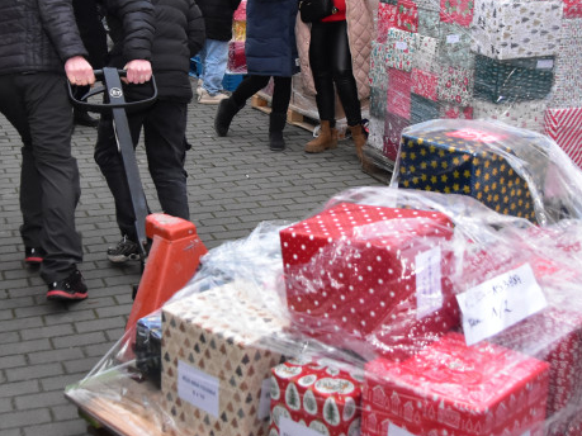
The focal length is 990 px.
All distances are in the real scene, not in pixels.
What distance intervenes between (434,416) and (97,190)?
4141mm

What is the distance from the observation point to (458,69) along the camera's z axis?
18.9 ft

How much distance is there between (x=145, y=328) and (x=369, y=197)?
834 mm

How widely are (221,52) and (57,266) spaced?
4.67 m

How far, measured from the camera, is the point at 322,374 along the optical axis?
2669 millimetres

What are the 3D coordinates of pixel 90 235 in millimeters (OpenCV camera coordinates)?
(-1099, 93, 5381)

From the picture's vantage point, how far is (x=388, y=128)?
21.4 feet

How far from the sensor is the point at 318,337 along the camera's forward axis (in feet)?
9.15

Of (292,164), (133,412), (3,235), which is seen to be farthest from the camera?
(292,164)

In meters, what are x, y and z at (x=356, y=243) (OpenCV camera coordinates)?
(0.18, 0.07, 2.68)

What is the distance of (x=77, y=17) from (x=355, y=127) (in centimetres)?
271

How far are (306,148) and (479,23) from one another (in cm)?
205

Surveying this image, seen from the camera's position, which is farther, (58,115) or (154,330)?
(58,115)

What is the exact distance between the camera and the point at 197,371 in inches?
113

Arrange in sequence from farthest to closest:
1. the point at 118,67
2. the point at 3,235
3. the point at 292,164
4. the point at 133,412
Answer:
the point at 292,164 → the point at 3,235 → the point at 118,67 → the point at 133,412

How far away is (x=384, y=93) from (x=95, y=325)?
9.61 feet

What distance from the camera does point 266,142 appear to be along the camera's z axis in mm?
7504

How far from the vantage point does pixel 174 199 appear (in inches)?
182

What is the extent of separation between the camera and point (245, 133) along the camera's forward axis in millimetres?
7768

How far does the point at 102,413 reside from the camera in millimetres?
3141

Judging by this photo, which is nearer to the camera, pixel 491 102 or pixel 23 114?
pixel 23 114

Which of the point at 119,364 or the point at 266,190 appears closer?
the point at 119,364

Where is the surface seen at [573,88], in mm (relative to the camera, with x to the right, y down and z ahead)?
(1631, -753, 5718)
